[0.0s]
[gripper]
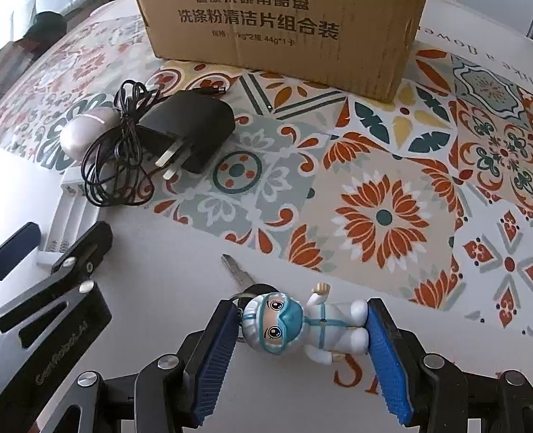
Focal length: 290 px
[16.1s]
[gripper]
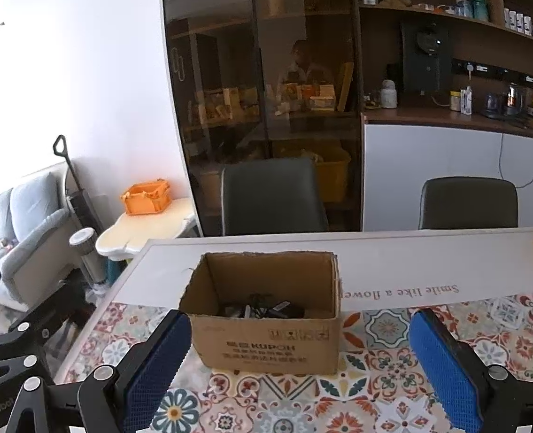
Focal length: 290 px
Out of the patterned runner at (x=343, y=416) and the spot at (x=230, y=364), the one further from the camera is the spot at (x=230, y=364).
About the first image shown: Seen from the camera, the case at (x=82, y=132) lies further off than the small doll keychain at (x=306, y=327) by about 7.3 cm.
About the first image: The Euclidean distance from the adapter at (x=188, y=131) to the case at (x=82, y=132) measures 9.0 cm.
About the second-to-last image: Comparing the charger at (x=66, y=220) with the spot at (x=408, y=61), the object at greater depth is the spot at (x=408, y=61).
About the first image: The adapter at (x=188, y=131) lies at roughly 15.7 cm from the camera.
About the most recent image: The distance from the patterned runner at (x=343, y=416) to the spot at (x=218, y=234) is 130.7 cm.
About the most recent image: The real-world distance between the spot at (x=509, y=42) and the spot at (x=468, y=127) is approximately 81.5 cm.
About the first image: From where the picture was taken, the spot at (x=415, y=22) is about 12.9 cm away.
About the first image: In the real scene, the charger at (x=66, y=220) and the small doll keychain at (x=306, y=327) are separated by 17.1 cm, point to point.
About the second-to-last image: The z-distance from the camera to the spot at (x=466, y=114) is 19.1 cm.
